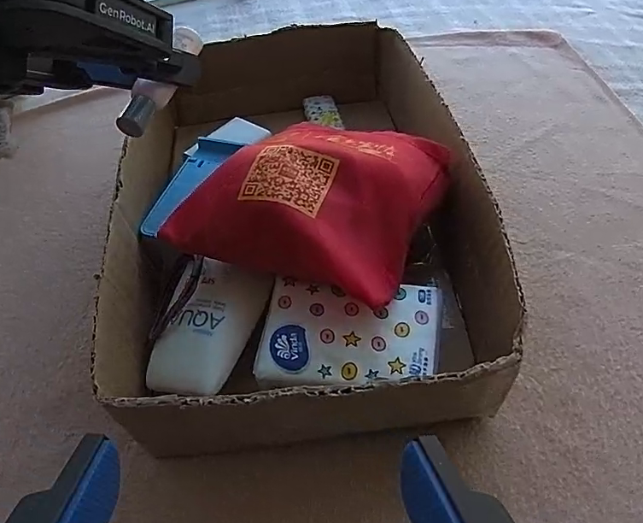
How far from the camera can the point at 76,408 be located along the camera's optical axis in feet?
0.794

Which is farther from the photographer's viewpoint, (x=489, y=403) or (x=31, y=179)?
(x=31, y=179)

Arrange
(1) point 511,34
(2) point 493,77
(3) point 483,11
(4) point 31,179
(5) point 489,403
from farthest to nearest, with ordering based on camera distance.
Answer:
(3) point 483,11
(1) point 511,34
(2) point 493,77
(4) point 31,179
(5) point 489,403

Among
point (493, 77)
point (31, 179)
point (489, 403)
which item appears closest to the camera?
point (489, 403)

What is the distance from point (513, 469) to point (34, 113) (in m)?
0.476

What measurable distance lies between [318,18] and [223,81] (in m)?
0.199

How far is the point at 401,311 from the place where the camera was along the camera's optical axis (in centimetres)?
22.6

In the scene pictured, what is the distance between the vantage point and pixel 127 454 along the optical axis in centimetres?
22.6

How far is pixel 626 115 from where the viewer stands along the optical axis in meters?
0.375

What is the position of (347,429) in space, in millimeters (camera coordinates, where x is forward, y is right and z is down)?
(203, 11, 67)

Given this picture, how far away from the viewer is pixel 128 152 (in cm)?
27.0

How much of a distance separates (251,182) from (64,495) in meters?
0.158

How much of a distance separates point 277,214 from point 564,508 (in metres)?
0.181

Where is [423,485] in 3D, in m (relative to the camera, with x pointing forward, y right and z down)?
(0.099, 0.022, 0.045)

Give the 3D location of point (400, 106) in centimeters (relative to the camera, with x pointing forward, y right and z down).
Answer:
(34.0, 5.4, -10.3)

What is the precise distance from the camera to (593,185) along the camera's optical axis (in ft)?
1.064

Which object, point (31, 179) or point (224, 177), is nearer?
point (224, 177)

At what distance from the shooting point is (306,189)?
0.709ft

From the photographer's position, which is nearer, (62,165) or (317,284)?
(317,284)

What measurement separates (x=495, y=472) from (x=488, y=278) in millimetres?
86

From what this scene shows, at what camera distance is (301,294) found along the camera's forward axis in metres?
0.233

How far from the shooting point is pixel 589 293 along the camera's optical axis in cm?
27.1

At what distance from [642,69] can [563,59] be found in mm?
97
